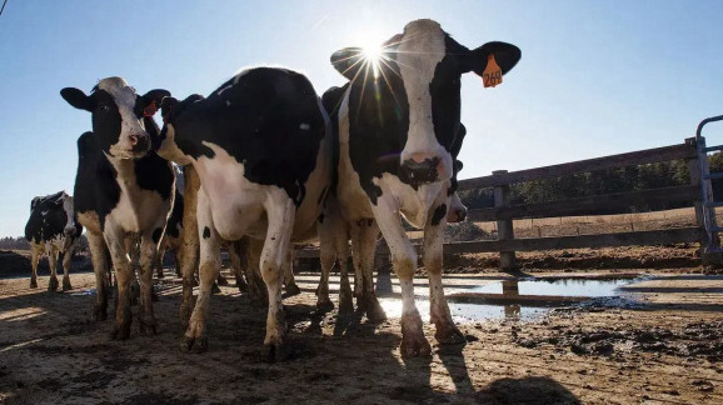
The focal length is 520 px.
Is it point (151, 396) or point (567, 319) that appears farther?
point (567, 319)

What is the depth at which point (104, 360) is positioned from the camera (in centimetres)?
370

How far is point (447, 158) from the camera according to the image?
340cm

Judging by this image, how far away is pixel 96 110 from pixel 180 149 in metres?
1.60

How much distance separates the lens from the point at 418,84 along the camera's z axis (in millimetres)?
3683

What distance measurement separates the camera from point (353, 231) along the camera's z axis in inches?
226

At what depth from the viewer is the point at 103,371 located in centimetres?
335

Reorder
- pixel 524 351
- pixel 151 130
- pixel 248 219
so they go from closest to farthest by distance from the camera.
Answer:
pixel 524 351 < pixel 248 219 < pixel 151 130

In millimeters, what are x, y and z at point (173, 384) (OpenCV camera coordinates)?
(-1061, 1025, 2921)

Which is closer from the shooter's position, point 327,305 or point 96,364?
point 96,364

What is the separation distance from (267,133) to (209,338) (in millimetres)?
1812

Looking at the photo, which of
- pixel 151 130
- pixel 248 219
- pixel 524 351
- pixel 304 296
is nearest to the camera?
pixel 524 351

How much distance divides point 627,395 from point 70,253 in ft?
41.3

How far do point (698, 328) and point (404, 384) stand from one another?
90.5 inches

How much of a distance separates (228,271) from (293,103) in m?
11.4

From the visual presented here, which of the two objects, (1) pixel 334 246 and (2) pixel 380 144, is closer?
(2) pixel 380 144

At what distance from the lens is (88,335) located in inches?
193

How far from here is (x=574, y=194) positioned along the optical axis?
58092 millimetres

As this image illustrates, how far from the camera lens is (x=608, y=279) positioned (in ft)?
22.4

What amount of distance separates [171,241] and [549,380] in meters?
8.80

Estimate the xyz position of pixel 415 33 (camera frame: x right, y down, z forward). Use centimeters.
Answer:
(41, -128, 394)

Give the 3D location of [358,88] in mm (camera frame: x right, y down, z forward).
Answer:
(-28, -987, 4495)

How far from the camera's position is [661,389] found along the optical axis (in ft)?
7.94
